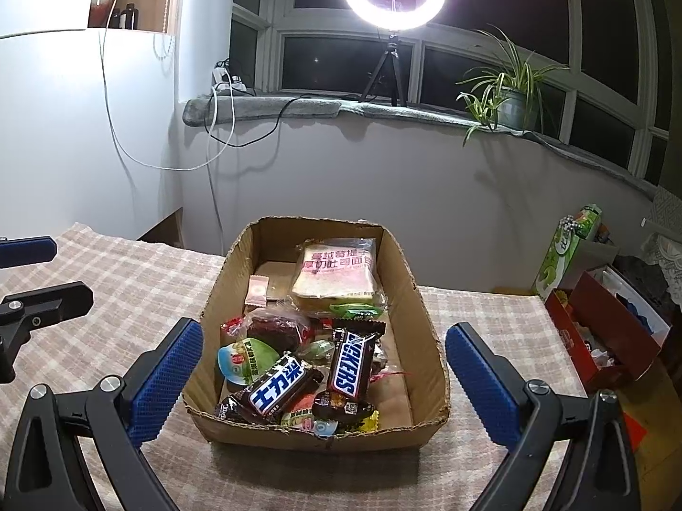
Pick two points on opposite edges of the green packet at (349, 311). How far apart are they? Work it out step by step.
Physical span: about 4.6 cm
Endpoints: (331, 311), (383, 311)
Apparent span = 383 - 331 = 52 px
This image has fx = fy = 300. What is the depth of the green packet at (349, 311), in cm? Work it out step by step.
Depth = focal length * physical span / apparent span = 300 * 4.6 / 52 = 26.5 cm
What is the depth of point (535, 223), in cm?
64.5
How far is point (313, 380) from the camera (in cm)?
20.6
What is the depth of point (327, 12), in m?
1.075
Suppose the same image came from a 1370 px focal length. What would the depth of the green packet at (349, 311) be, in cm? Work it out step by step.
Depth = focal length * physical span / apparent span = 1370 * 4.6 / 52 = 121.2 cm
